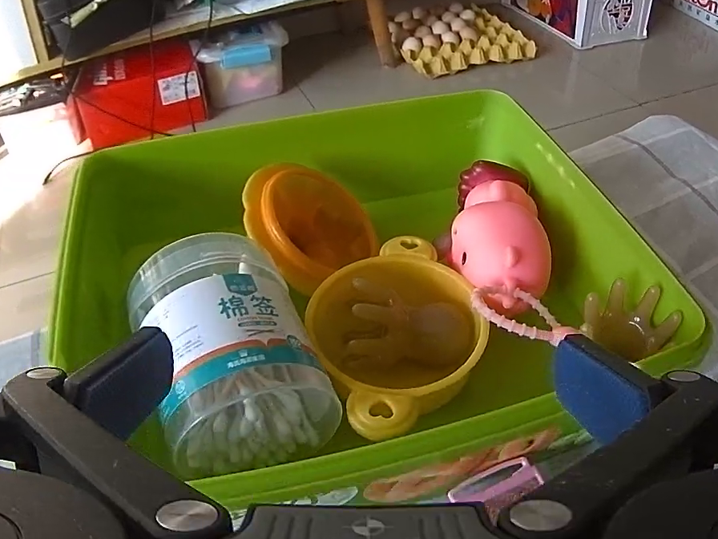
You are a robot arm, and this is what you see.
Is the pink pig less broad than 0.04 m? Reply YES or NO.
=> NO
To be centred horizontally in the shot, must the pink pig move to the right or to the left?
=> left
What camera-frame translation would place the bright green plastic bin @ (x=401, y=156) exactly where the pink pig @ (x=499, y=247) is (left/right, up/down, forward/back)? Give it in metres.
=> right by 0.039 m, down by 0.047 m, back by 0.090 m
